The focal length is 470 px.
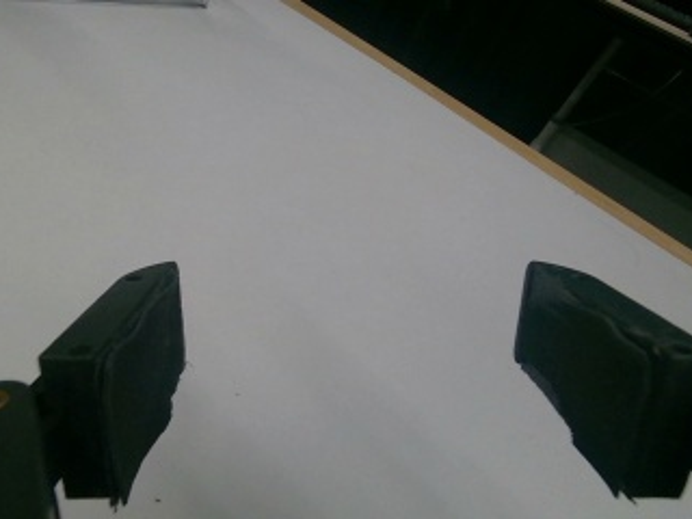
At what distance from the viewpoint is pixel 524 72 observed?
165.5cm

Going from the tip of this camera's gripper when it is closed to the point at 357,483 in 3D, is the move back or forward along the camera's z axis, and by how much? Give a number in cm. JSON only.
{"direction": "forward", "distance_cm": 4.3}

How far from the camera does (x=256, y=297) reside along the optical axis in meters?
0.194

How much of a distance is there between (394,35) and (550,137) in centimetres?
61.3

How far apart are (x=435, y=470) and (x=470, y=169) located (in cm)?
24.8

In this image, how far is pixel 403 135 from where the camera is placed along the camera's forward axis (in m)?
0.364

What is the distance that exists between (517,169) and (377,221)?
7.35 inches

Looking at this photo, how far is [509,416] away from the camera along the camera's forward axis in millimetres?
201

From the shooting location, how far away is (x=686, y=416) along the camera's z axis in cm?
6.7

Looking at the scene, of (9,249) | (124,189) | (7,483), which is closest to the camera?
(7,483)

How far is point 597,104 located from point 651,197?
0.340 metres

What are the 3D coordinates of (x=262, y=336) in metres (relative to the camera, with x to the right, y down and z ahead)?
(-0.033, 0.030, 0.182)

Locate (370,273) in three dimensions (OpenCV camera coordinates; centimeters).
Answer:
(1.2, 0.7, 23.3)

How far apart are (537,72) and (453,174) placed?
4.893 feet

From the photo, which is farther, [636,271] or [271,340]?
[636,271]

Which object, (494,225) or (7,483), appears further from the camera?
(494,225)

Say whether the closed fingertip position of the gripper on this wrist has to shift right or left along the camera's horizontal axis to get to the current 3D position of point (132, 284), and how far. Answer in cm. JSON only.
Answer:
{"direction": "left", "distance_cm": 3.9}

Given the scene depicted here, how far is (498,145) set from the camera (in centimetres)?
42.1

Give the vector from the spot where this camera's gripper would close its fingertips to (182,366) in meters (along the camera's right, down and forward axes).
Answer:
(-0.032, 0.015, -0.021)

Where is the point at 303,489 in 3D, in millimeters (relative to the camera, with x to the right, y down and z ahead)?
(-13, 73, 147)

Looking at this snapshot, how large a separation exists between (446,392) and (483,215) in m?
0.155

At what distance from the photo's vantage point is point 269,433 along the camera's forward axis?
15.5 cm

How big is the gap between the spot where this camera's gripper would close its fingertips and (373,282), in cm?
11.8

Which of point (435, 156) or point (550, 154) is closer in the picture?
point (435, 156)

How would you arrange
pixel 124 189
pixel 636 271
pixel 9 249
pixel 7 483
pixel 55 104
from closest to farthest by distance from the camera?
pixel 7 483 < pixel 9 249 < pixel 124 189 < pixel 55 104 < pixel 636 271

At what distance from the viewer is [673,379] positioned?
0.215ft

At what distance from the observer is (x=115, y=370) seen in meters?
0.064
